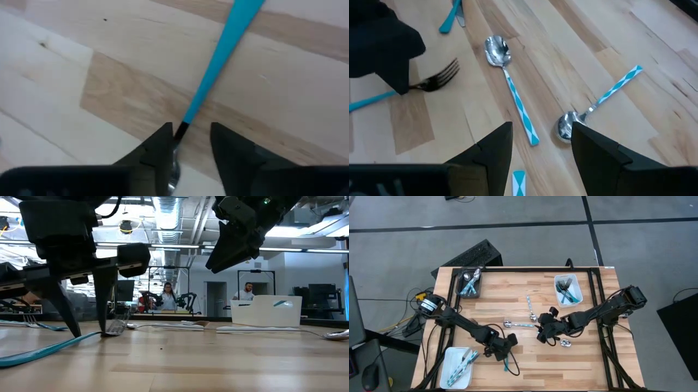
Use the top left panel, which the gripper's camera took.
Input: right shift needed to reach the teal-handled silver fork at pixel x=218, y=59? Write 1 for yes and 0 for no.
Output: 1
